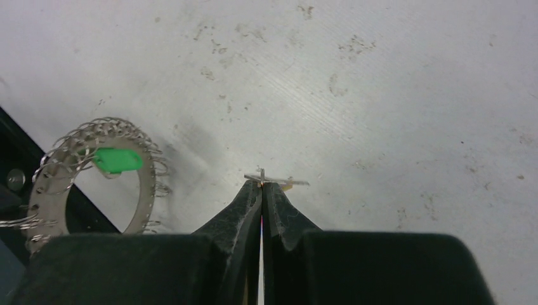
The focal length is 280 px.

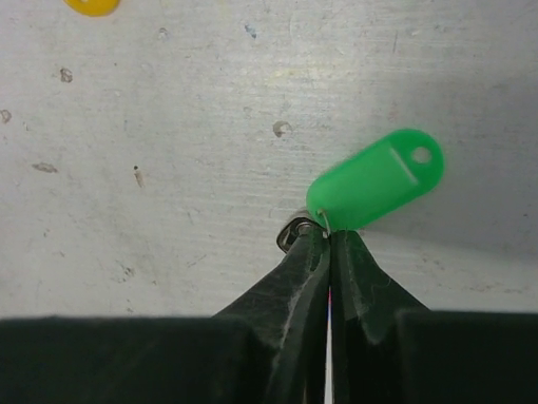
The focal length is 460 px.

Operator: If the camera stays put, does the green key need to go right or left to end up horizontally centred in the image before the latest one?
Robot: Right.
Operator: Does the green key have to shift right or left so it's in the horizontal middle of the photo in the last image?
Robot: Left.
